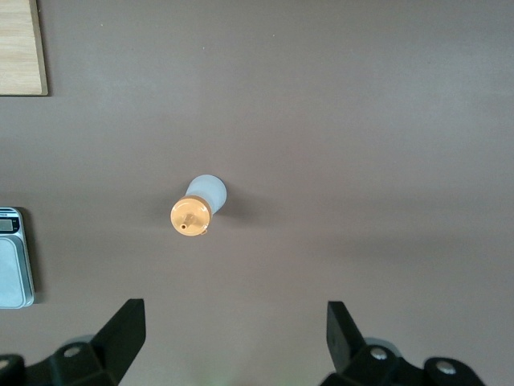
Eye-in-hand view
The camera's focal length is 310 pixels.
Question: Is the gripper pointing at the sauce @ (197,207) tightly enough, meaning within 30 millimetres? Yes or no?
Answer: No

Question: How far in front of the tool tip does the sauce @ (197,207) sit along the gripper's axis, ignoring sideways offset (millimetres)?
Answer: 252

